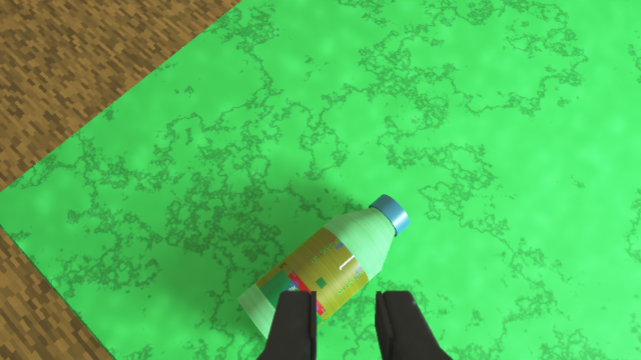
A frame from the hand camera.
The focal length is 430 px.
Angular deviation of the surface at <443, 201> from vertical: 90 degrees
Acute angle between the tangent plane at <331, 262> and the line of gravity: 86 degrees
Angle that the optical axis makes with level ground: 68 degrees
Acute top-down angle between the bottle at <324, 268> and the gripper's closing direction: 41 degrees
